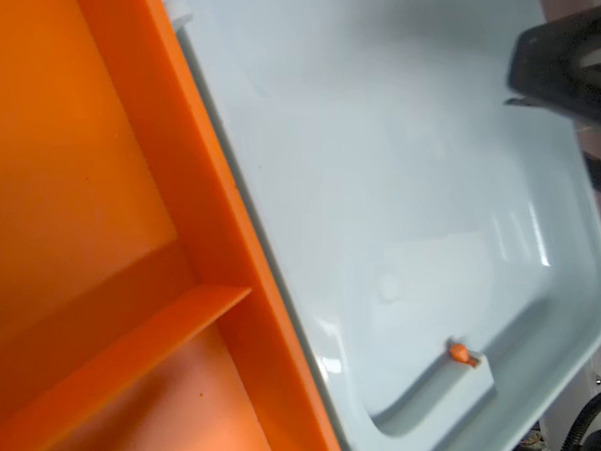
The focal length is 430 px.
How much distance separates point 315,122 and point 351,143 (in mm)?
19

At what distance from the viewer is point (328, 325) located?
16.6 centimetres

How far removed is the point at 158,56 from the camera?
0.338 feet

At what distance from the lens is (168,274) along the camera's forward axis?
128 millimetres

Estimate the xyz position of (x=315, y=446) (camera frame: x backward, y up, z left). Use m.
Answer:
(-0.130, -0.060, -0.003)

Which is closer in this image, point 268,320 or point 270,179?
point 268,320

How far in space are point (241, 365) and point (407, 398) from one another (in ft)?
0.275

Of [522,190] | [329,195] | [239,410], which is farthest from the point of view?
[522,190]

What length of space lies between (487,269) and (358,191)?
89mm

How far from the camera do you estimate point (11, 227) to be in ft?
0.320

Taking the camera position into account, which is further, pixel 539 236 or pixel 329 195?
pixel 539 236

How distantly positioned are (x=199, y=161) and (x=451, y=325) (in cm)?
14.6

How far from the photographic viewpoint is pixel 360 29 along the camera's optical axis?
0.606 feet

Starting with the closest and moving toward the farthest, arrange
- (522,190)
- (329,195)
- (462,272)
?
(329,195) < (462,272) < (522,190)

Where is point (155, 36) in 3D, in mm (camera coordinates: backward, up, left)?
(-101, 43, 35)

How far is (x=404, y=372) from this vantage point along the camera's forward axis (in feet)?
0.631

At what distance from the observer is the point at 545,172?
25.6 cm

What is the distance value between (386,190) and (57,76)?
130 millimetres

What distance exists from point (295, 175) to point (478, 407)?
125mm

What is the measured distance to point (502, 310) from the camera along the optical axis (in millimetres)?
241

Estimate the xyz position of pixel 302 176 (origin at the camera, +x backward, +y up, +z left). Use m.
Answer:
(-0.163, 0.016, 0.001)

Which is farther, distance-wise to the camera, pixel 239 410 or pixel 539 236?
pixel 539 236

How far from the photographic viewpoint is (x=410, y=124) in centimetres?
20.1
